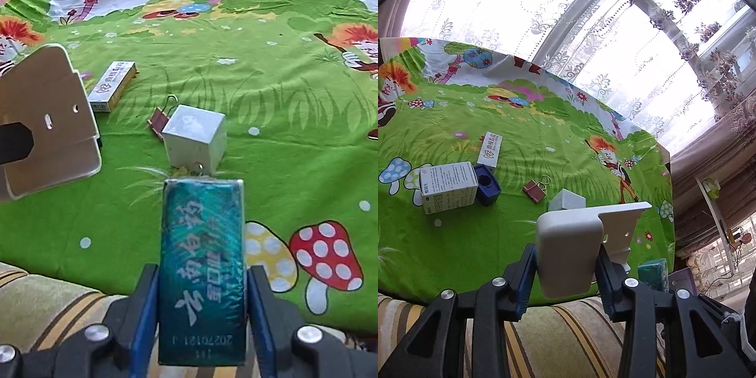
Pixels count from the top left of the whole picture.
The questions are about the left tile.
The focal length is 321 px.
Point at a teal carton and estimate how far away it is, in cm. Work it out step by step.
Location: (203, 272)
Edges: (160, 272), (246, 271)
Size in the image = √((246 − 160)² + (272 − 271)²) = 86 px
True size ≈ 2.9 cm
Distance from the camera = focal length × true size / size in the image = 321 × 2.9 / 86 = 10.8 cm
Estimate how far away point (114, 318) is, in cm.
8.3
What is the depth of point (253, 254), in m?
0.22
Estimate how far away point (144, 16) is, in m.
0.47
